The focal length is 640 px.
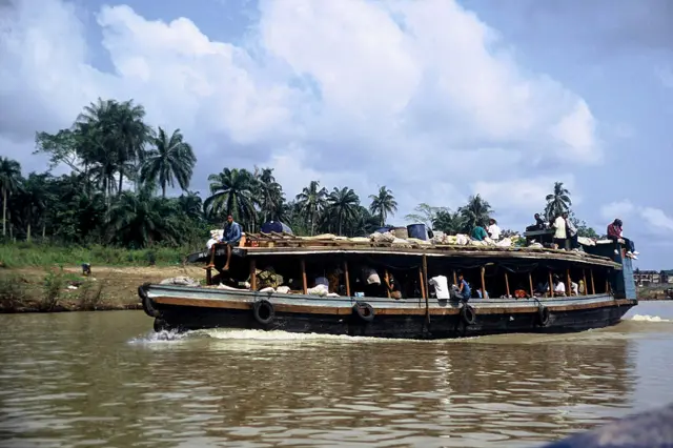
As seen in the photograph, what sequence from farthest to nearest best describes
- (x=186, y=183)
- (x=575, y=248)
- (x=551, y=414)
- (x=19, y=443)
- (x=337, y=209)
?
(x=337, y=209) → (x=186, y=183) → (x=575, y=248) → (x=551, y=414) → (x=19, y=443)

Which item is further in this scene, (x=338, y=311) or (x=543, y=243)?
(x=543, y=243)

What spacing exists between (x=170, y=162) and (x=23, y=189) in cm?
1585

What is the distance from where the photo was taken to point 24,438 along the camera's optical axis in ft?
15.1

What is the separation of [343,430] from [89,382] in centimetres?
344

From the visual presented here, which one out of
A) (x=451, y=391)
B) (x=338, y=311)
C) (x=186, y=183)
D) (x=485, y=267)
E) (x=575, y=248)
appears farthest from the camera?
(x=186, y=183)

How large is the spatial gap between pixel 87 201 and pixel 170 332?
32030 mm

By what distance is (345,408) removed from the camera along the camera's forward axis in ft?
18.9

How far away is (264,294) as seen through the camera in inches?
462

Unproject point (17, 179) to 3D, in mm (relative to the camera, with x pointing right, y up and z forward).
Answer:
(-26955, 3775, 53656)

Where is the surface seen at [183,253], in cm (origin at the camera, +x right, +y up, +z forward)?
(-851, -167, 3534)

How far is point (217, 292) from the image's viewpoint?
11.4 m

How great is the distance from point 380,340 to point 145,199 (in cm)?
3155

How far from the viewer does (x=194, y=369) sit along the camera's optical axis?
313 inches

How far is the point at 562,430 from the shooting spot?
5.05 metres

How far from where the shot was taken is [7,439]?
14.9ft

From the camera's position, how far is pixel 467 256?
1418 centimetres

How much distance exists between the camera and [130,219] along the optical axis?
38781 millimetres

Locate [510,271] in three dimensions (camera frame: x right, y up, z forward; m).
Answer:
(4.33, -1.19, 15.82)

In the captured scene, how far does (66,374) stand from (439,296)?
8236 mm

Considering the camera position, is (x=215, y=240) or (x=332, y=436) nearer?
(x=332, y=436)

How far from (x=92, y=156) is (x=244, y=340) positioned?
3636 centimetres

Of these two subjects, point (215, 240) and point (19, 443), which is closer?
point (19, 443)
